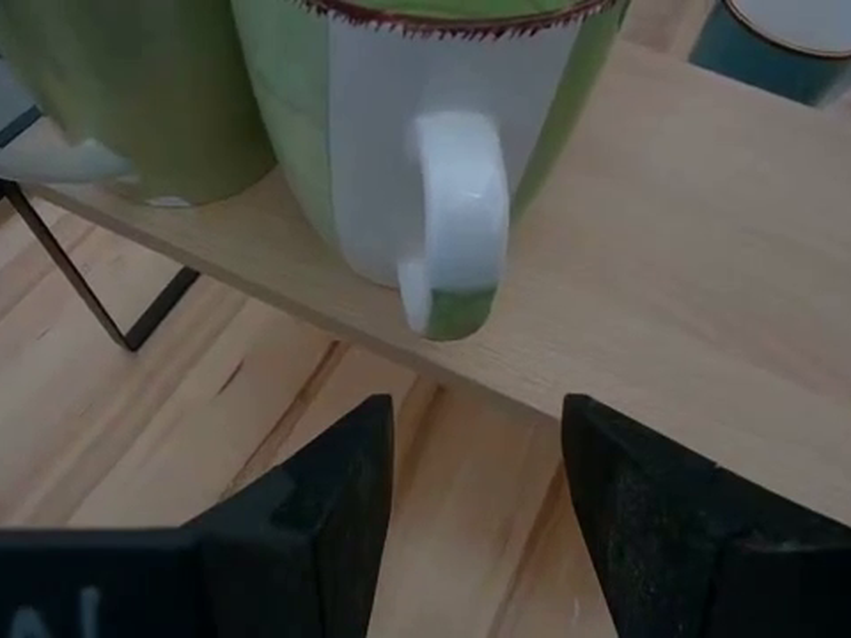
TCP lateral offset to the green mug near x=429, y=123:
Left 11 millimeters.
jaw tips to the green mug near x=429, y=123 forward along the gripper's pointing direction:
21 millimeters.
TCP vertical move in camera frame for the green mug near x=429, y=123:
Up.
